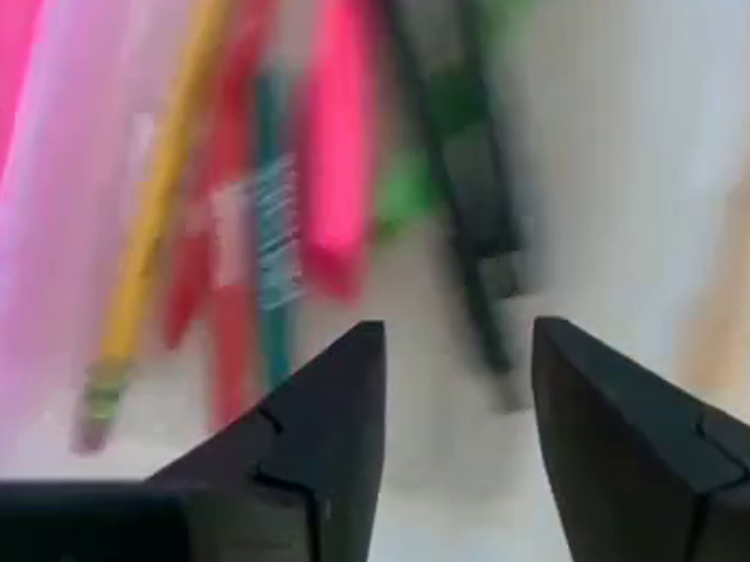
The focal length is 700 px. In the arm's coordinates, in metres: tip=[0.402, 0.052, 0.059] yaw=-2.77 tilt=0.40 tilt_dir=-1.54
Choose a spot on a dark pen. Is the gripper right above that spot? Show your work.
Dark pen: at (485, 165)
Spot straight below the gripper: (410, 318)
Gap right in the picture ≈ 0.012 m
Gap up in the picture ≈ 0.034 m
Picture right, in the arm's axes = (cos(yaw), sin(yaw)) = (cos(-2.77), sin(-2.77)) = (-0.932, -0.363)
Picture up, in the arm's axes = (-sin(yaw), cos(yaw)) = (0.363, -0.932)
Move = gap right × picture right + gap up × picture up = 0.012 × (-0.932, -0.363) + 0.034 × (0.363, -0.932) = (0.001, -0.036) m
Goal = tip + move = (0.402, 0.052) + (0.001, -0.036) = (0.403, 0.016) m
Length of the move = √(0.001² + (-0.036)²) = 0.036 m
Lined up (within 0.02 m)? 0.036 ≥ 0.02, so no
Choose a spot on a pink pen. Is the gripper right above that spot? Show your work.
Pink pen: at (336, 96)
Spot straight below the gripper: (410, 318)
Gap right in the picture ≈ -0.019 m
Gap up in the picture ≈ 0.049 m
Picture right, in the arm's axes = (cos(yaw), sin(yaw)) = (cos(-2.77), sin(-2.77)) = (-0.932, -0.363)
Picture up, in the arm's axes = (-sin(yaw), cos(yaw)) = (0.363, -0.932)
Move = gap right × picture right + gap up × picture up = -0.019 × (-0.932, -0.363) + 0.049 × (0.363, -0.932) = (0.035, -0.039) m
Goal = tip + move = (0.402, 0.052) + (0.035, -0.039) = (0.437, 0.013) m
Length of the move = √(0.035² + (-0.039)²) = 0.052 m
Lined up (within 0.02 m)? 0.052 ≥ 0.02, so no
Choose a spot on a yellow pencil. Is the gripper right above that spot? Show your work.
Yellow pencil: at (169, 137)
Spot straight below the gripper: (410, 318)
Gap right in the picture ≈ -0.054 m
Gap up in the picture ≈ 0.040 m
Picture right, in the arm's axes = (cos(yaw), sin(yaw)) = (cos(-2.77), sin(-2.77)) = (-0.932, -0.363)
Picture up, in the arm's axes = (-sin(yaw), cos(yaw)) = (0.363, -0.932)
Move = gap right × picture right + gap up × picture up = -0.054 × (-0.932, -0.363) + 0.040 × (0.363, -0.932) = (0.065, -0.018) m
Goal = tip + move = (0.402, 0.052) + (0.065, -0.018) = (0.467, 0.034) m
Length of the move = √(0.065² + (-0.018)²) = 0.067 m
Lined up (within 0.02 m)? 0.067 ≥ 0.02, so no
